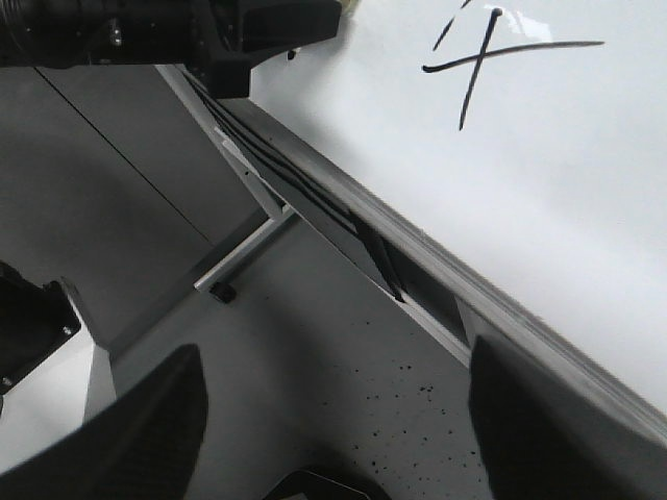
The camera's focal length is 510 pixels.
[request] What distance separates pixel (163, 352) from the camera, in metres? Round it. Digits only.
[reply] 1.37
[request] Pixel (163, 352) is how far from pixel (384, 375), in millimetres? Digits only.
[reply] 612
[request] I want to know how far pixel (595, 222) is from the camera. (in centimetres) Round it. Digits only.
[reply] 23
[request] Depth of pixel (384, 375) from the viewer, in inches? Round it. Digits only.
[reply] 45
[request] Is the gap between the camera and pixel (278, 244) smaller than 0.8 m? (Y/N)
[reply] N.
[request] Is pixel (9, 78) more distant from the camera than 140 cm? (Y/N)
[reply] N.
